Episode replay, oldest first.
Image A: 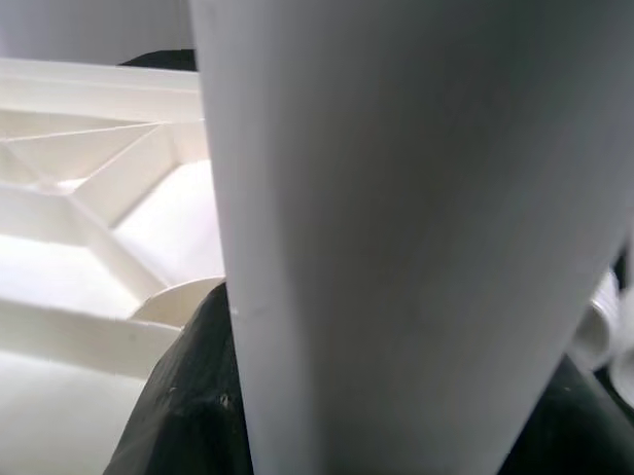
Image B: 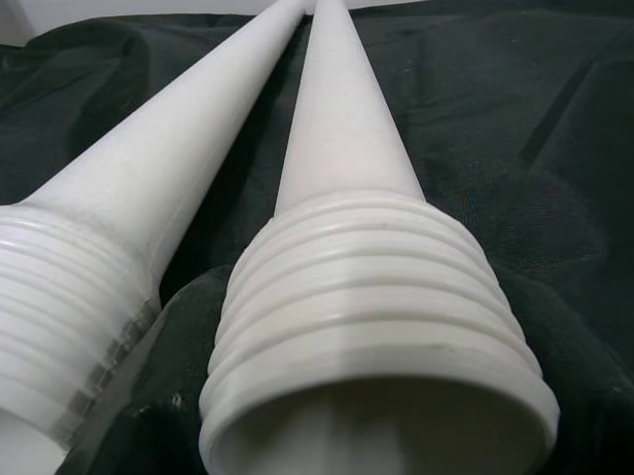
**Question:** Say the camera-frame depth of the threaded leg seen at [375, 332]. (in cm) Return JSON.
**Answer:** {"value_cm": 5.8}

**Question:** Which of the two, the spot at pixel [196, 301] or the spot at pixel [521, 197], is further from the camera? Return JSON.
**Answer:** {"value": "spot at pixel [521, 197]"}

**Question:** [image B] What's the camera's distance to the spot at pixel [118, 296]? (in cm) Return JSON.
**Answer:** {"value_cm": 7.1}

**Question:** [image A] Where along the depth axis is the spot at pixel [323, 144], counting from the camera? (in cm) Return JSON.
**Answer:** {"value_cm": 4.7}

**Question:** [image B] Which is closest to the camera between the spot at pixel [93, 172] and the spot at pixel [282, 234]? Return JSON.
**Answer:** {"value": "spot at pixel [282, 234]"}

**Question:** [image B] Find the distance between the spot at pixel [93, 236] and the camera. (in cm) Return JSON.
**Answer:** {"value_cm": 7.7}

